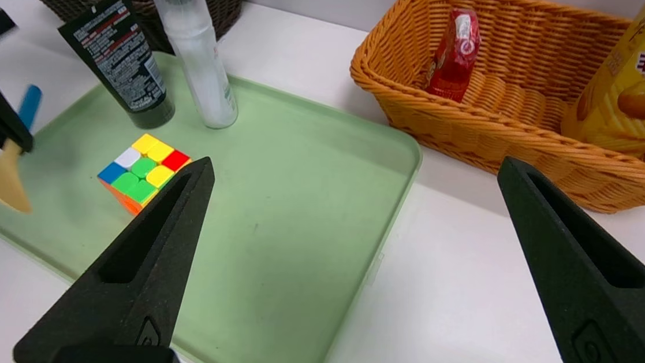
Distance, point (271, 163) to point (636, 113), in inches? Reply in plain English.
It comes to 12.1 inches.
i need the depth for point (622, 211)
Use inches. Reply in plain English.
Looks like 13.3 inches.
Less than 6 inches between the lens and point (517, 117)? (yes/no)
No
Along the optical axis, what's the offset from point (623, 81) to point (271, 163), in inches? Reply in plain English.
Around 4.4 inches, I think.
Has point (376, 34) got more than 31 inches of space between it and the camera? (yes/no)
No
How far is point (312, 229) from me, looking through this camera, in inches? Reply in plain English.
It's about 13.2 inches away.
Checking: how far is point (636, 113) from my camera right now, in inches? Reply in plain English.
The camera is 11.2 inches from point (636, 113).
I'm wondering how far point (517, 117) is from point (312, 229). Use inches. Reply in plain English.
Roughly 9.6 inches in a straight line.
